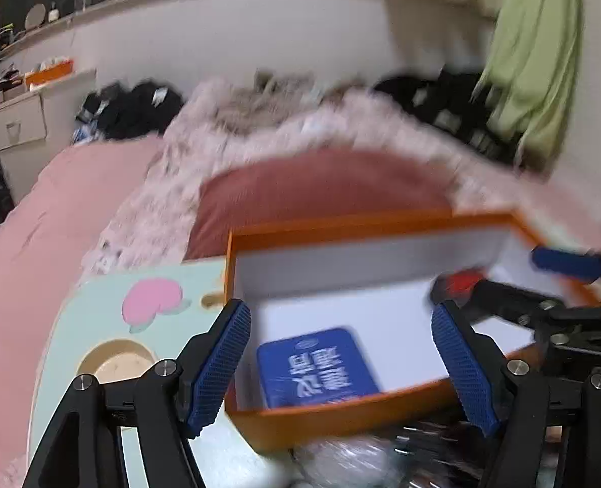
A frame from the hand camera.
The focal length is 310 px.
| front-most of the blue tin seen at (318, 366), the surface at (485, 201) | the blue tin seen at (318, 366) |
| the surface at (428, 329)-to-surface at (479, 66) depth gap | 88.9 cm |
| distance camera to the surface at (71, 209) | 60.8 cm |
| depth reading for the surface at (150, 210) | 54.0 cm |
| 3D distance between the surface at (71, 209) and the blue tin seen at (318, 366) | 73.8 cm |
| the surface at (559, 337) vs the surface at (306, 360) nearer | the surface at (559, 337) |
